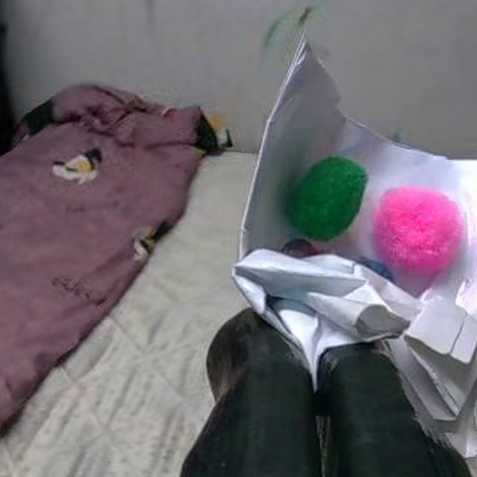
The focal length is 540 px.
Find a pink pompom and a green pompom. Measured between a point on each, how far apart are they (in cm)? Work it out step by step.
Pink pompom: at (417, 229), depth ≈ 12.1 cm
Green pompom: at (327, 195), depth ≈ 11.6 cm
Offset in the image plane ≈ 2.2 cm
Depth offset = 12.1 − 11.6 = 0.5 cm
Straight-line distance = √(offset in the image plane² + depth offset²) = √(2.2² + 0.5²) = 2.3 cm
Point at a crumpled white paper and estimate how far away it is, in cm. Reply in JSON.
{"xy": [436, 285], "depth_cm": 12.3}
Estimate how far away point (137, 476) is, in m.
0.553
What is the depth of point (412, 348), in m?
0.090
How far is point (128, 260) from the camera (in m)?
0.865
